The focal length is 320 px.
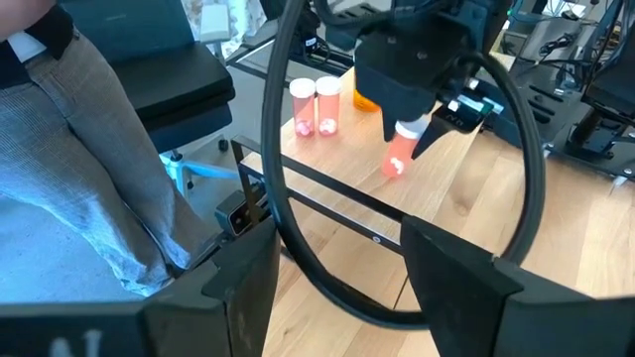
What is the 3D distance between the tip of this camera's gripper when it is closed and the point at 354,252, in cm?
33.2

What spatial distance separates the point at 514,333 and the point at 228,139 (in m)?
1.712

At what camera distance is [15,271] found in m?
1.242

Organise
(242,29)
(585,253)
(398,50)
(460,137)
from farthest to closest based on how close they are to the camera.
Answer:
(242,29) > (585,253) > (460,137) > (398,50)

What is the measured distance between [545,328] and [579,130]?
623mm

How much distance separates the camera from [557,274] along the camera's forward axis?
1.312ft

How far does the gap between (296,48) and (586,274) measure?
2.204ft

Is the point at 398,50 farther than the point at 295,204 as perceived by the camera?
No

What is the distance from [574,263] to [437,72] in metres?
0.400

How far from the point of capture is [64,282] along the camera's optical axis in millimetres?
1203

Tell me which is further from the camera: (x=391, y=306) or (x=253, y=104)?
(x=253, y=104)

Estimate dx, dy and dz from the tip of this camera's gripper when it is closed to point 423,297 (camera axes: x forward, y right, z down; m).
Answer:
(-0.018, 0.020, 0.016)

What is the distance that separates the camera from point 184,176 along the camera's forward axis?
4.479 feet

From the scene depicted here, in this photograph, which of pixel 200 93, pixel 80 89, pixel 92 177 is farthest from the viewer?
pixel 200 93

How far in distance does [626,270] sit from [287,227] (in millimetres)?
513

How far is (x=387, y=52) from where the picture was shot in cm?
17.8

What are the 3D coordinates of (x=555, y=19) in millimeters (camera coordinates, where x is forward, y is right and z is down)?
(2470, 1866, -1237)

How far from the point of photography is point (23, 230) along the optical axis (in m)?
1.377

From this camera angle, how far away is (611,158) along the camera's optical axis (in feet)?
1.657

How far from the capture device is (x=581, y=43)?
7.020 ft

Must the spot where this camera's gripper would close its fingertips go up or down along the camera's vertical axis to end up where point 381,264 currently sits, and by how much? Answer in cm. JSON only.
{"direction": "down", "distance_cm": 9.4}

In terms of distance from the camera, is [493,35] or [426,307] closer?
[426,307]

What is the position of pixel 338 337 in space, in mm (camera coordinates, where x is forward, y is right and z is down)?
(355, 25, 178)

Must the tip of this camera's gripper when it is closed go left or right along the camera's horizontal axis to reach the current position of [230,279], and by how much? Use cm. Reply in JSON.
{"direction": "left", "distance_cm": 2.7}

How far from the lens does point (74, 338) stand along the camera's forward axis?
0.034m

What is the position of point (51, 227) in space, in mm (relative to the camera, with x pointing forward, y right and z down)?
(1383, -1158, 218)

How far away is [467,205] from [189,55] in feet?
3.699
